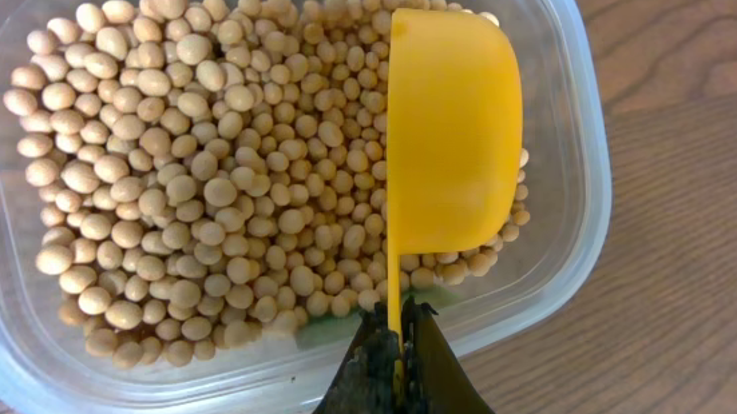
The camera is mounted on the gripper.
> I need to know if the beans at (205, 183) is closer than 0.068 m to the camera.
No
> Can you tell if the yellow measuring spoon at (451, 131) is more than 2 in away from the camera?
Yes
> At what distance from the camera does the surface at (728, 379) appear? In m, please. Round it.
From where the picture was taken, the surface at (728, 379) is about 0.24 m away.
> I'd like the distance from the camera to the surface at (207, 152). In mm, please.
The estimated depth of the surface at (207, 152) from the camera is 113 mm.
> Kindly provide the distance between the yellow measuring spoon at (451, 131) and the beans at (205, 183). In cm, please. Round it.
Taking depth into account, the yellow measuring spoon at (451, 131) and the beans at (205, 183) are 6 cm apart.
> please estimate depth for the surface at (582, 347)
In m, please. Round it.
Along the camera's viewing axis, the surface at (582, 347) is 0.21 m out.
